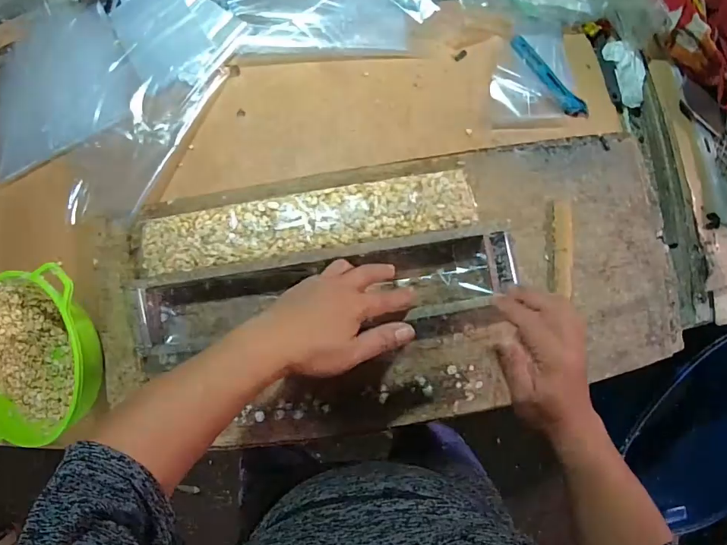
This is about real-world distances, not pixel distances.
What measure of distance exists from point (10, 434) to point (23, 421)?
27mm

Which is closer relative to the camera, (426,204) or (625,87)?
(426,204)

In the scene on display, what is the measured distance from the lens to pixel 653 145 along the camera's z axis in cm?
58.9

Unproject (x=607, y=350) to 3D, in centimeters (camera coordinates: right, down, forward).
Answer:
(30.2, 9.9, 51.8)

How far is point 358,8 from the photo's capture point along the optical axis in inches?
21.73

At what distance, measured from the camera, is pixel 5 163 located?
1.717 ft

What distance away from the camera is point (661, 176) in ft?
1.914

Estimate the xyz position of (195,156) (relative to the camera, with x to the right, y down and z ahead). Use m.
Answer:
(-0.211, -0.145, 0.549)

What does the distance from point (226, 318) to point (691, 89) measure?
2.398 ft

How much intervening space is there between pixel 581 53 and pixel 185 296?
63.1 cm

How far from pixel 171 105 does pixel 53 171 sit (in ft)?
0.643

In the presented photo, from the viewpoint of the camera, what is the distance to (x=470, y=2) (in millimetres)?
562

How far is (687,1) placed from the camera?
442 millimetres

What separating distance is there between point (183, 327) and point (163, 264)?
81mm

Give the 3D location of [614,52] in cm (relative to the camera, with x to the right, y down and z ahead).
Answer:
(38.4, -32.1, 57.1)

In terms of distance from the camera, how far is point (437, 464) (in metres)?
0.641

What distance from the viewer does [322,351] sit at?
15.36 inches

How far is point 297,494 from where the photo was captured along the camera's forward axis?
42.0cm

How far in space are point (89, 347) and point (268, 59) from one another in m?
0.423

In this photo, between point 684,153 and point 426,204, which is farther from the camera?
point 684,153
